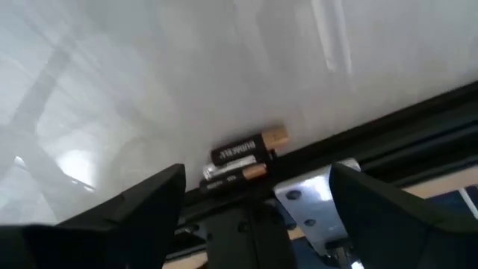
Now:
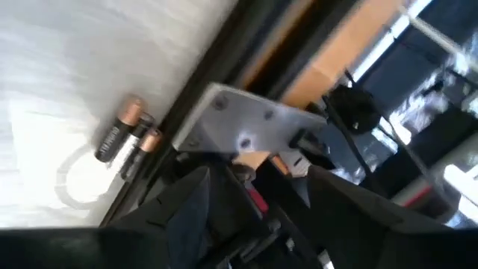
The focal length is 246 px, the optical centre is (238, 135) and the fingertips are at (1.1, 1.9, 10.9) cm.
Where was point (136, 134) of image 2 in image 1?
[258, 159]
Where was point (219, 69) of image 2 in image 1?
[361, 152]
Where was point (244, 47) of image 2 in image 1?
[386, 149]
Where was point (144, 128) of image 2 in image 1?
[269, 157]
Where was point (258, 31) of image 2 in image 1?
[401, 147]
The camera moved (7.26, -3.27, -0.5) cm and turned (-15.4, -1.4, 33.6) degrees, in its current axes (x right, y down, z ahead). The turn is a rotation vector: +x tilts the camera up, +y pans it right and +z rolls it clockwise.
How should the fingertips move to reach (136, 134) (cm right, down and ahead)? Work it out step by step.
Same point in image 1: (258, 159)
Lens distortion: small
Without the rotation = (258, 159) rotated by (15.4, 1.4, -33.6) degrees = (255, 79)
Shift in x = 255 - 136 = 119 px
Pixels from centre = 255 - 238 = 17 px
Depth = (focal length · move right - pixels from centre · move ahead) / shift = (246 · 7.26 - 17 · (-0.5)) / 119 = (1785.96 - (-8.5)) / 119 = 1794.46 / 119 = 15.1 cm
Right of the camera = (x - centre x) · depth / focal length = (136 - 238) · 15.1 / 246 = -6.3 cm
Down from the camera = (y - centre y) · depth / focal length = (134 - 135) · 15.1 / 246 = -0.1 cm
From the fingertips = (right, down, depth) - fingertips = (-6.3, -0.1, 15.1) - (1.1, 1.9, 10.9) = (-7.4, -2.0, 4.2) cm
Between the fingers? no
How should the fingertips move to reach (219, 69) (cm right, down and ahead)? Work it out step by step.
Same point in image 1: (361, 152)
Lens distortion: small
Without the rotation = (361, 152) rotated by (15.4, 1.4, -33.6) degrees = (344, 10)
Shift in x = 344 - 219 = 125 px
Pixels from centre = 344 - 238 = 106 px
Depth = (focal length · move right - pixels from centre · move ahead) / shift = (246 · 7.26 - 106 · (-0.5)) / 125 = (1785.96 - (-53)) / 125 = 1838.96 / 125 = 14.7 cm
Right of the camera = (x - centre x) · depth / focal length = (219 - 238) · 14.7 / 246 = -1.1 cm
Down from the camera = (y - centre y) · depth / focal length = (69 - 135) · 14.7 / 246 = -3.9 cm
From the fingertips = (right, down, depth) - fingertips = (-1.1, -3.9, 14.7) - (1.1, 1.9, 10.9) = (-2.2, -5.8, 3.8) cm
Between the fingers? no
